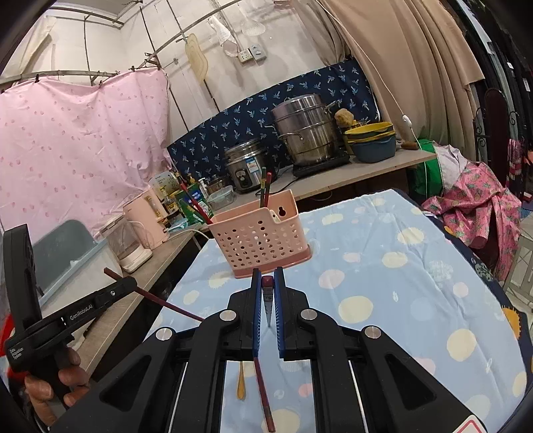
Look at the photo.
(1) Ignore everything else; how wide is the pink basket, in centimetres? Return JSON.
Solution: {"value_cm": 17.8}
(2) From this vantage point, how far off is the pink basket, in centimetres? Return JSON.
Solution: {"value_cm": 42.1}
